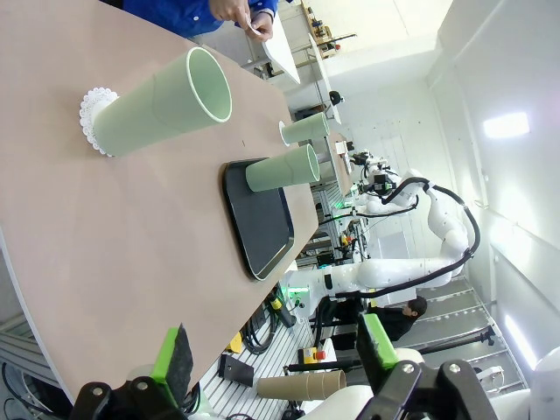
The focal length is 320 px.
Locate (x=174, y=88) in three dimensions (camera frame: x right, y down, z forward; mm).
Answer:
(-99, -118, 275)

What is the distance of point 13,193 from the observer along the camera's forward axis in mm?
223

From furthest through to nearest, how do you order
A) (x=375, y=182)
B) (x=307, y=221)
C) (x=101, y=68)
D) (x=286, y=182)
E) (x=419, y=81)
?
1. (x=419, y=81)
2. (x=375, y=182)
3. (x=307, y=221)
4. (x=286, y=182)
5. (x=101, y=68)

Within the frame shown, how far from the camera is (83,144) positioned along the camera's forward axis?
0.316 m

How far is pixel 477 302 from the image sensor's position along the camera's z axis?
13.404 ft

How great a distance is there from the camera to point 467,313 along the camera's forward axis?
3985 mm

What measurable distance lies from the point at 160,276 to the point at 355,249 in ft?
9.029

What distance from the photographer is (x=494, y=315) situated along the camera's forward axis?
3.577 m

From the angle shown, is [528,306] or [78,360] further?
[528,306]

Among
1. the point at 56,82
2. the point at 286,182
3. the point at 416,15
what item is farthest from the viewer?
the point at 416,15

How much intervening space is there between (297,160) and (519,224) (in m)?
3.326

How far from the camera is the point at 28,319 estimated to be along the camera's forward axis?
8.44 inches

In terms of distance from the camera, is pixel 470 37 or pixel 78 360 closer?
pixel 78 360

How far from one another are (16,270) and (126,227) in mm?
161

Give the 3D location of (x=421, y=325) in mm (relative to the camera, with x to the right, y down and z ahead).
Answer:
(2121, 1669, 4200)

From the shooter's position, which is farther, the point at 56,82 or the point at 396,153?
the point at 396,153

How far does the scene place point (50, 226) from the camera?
10.24 inches

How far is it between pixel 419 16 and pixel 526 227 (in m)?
3.557

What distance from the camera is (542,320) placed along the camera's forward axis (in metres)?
2.332

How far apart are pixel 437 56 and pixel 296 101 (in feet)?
7.378

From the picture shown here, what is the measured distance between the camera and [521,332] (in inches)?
107.10

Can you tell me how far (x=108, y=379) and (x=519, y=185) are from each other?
366.6 centimetres

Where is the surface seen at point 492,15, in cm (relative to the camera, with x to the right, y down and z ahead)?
(214.9, -199.8, 220.7)
